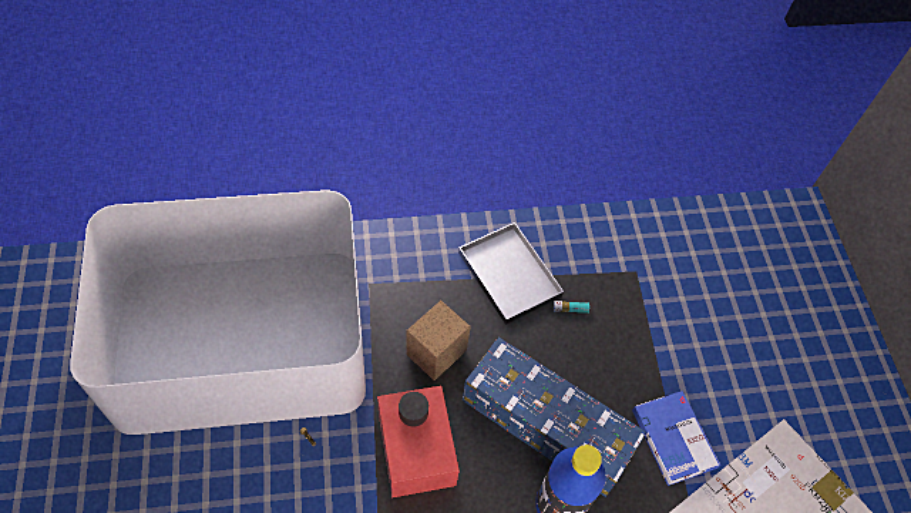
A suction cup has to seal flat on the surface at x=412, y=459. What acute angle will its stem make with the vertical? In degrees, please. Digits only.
0
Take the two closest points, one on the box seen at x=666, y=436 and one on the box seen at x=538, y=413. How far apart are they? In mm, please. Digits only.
21
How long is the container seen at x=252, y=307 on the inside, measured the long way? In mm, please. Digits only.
325
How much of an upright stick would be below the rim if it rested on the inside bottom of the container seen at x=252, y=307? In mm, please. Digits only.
154
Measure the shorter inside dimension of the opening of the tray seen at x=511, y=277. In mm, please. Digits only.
93
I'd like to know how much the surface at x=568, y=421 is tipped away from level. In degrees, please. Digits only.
0
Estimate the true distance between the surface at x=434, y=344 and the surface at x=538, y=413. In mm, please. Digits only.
158
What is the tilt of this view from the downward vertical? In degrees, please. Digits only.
32
